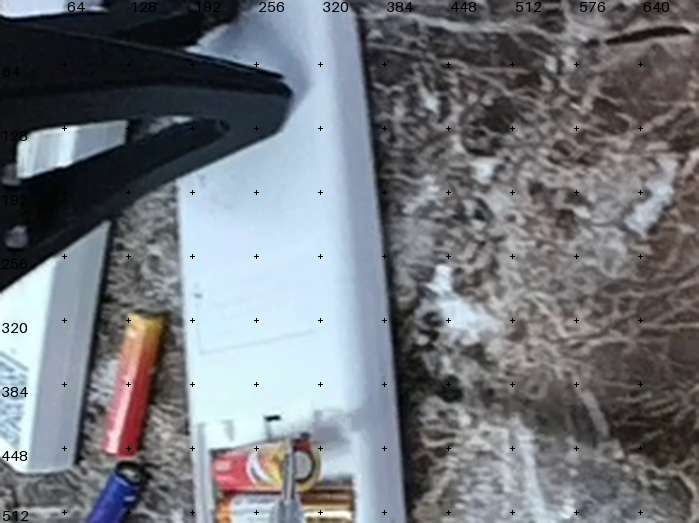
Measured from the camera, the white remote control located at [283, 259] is 180 mm away.
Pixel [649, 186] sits 145 mm from the camera.
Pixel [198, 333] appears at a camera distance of 195 mm.
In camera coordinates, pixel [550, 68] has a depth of 161 mm.
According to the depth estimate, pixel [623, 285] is 147 mm from the camera.
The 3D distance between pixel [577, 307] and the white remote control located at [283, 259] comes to 65 mm.
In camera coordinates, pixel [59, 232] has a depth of 165 mm.
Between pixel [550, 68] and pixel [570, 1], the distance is 15 mm.
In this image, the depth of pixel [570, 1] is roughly 158 mm.
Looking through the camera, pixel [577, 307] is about 152 mm away.
